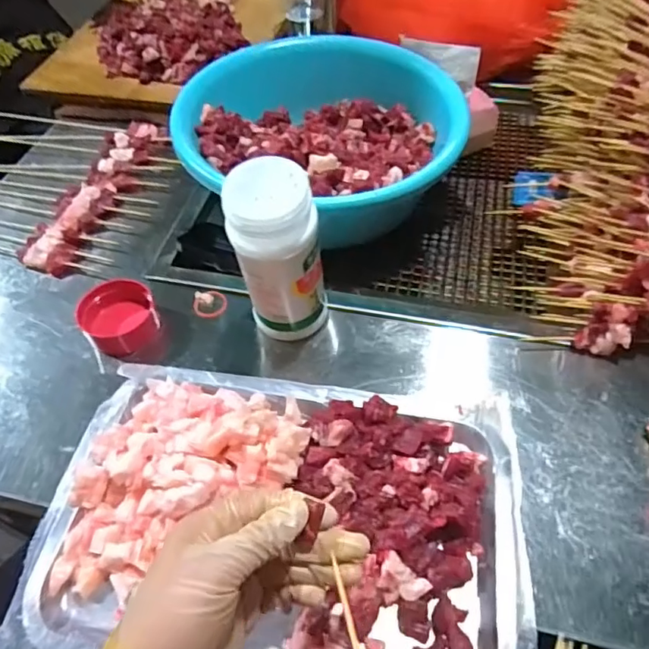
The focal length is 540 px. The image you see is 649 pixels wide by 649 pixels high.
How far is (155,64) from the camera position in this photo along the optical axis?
2.298 ft

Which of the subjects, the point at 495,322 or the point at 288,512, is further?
the point at 495,322

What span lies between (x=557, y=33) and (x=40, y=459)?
71.5cm

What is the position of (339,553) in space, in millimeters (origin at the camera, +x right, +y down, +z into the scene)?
(7, 116, 271)

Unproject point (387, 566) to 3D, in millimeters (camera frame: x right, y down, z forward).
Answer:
(39, 151, 334)

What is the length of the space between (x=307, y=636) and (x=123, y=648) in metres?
0.13

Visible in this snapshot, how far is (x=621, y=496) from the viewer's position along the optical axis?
0.38m

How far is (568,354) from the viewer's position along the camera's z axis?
1.503ft

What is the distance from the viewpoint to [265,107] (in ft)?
2.12

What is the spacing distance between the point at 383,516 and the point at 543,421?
157 millimetres

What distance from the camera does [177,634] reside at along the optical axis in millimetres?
227

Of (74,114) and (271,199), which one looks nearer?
(271,199)

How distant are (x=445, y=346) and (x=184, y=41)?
1.760ft

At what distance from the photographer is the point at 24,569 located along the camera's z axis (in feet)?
1.16

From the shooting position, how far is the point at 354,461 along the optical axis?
1.247ft

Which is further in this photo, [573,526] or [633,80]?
[633,80]

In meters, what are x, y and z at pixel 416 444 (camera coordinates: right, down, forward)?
(0.066, 0.086, 0.383)

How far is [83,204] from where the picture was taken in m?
0.59

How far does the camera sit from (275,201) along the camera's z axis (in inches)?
14.02

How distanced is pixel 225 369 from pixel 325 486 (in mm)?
148

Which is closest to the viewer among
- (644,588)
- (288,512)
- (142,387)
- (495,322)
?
(288,512)

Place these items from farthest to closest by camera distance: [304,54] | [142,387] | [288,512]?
[304,54], [142,387], [288,512]

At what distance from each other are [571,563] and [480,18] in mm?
635
